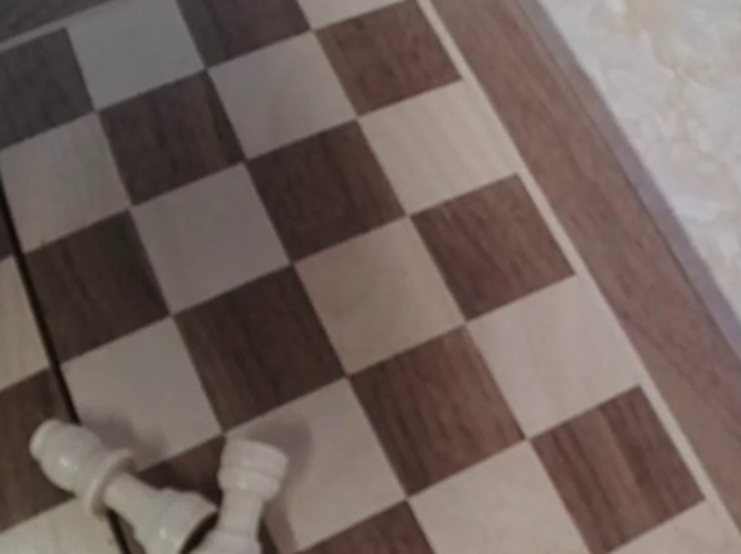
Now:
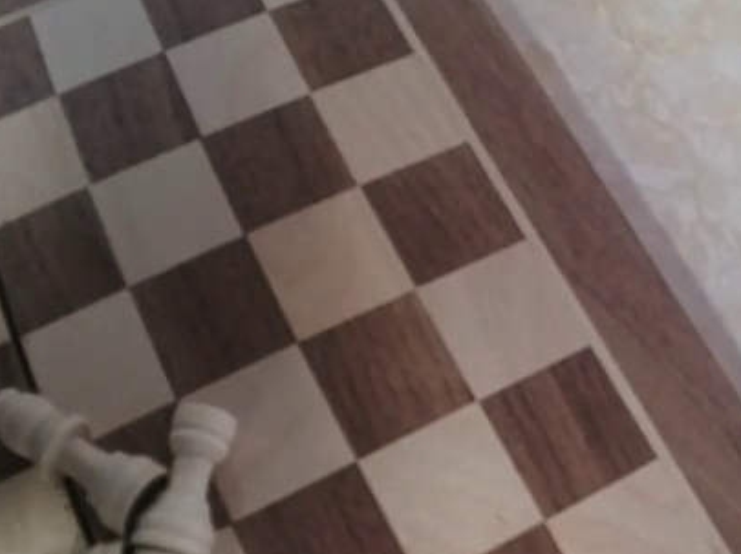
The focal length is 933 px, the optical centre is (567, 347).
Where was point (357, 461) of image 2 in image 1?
[408, 499]
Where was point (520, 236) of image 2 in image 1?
[570, 272]
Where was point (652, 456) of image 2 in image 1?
[700, 497]
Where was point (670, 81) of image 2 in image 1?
[712, 110]
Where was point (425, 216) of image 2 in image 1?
[475, 249]
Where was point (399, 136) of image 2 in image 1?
[448, 165]
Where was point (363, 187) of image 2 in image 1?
[412, 217]
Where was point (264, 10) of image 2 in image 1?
[309, 29]
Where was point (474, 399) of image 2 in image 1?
[525, 437]
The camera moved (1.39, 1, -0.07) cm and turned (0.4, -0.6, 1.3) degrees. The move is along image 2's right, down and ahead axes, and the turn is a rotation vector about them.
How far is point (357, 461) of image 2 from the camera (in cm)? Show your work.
Same point in image 1: (408, 499)
Lens distortion: small
Without the rotation = (408, 499) rotated by (-0.4, 0.6, -1.3) degrees = (421, 509)
Disparity in x = 421 - 357 = 64 px
Pixels from centre = 421 - 567 = -146 px
Depth = (focal length · move right - pixels from centre · move ahead) / disparity = (933 · 1.39 - (-146) · (-0.07)) / 64 = (1296.87 - 10.22) / 64 = 1286.65 / 64 = 20.1 cm
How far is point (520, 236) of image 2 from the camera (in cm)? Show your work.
Same point in image 1: (570, 272)
Lens distortion: small
Without the rotation = (570, 272) rotated by (-0.4, 0.6, -1.3) degrees = (578, 278)
Disparity in x = 578 - 520 = 58 px
Pixels from centre = 578 - 567 = 11 px
Depth = (focal length · move right - pixels from centre · move ahead) / disparity = (933 · 1.39 - 11 · (-0.07)) / 58 = (1296.87 - (-0.77)) / 58 = 1297.64 / 58 = 22.4 cm
